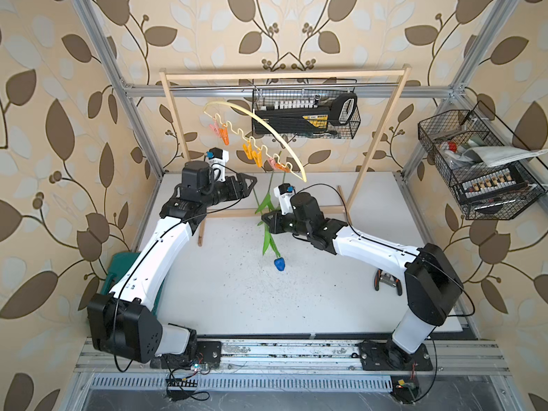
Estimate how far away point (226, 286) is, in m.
0.891
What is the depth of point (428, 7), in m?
0.755
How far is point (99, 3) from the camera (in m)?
0.755
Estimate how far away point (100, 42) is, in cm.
80.3
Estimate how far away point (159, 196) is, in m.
1.170
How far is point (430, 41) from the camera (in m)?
0.819
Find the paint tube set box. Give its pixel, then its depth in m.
(508, 179), 0.661 m
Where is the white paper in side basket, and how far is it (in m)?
(491, 156), 0.652 m
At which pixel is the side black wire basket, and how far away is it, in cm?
(490, 174), 69.9 cm
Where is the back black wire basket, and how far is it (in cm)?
(303, 108), 85.3 cm
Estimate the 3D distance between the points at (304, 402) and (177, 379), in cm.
35.9
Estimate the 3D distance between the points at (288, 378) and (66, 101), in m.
0.980
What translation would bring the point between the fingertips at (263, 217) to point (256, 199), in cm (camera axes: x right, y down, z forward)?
-2.1, -5.8, 1.5
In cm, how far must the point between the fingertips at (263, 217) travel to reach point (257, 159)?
18.9
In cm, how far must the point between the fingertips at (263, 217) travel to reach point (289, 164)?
20.1
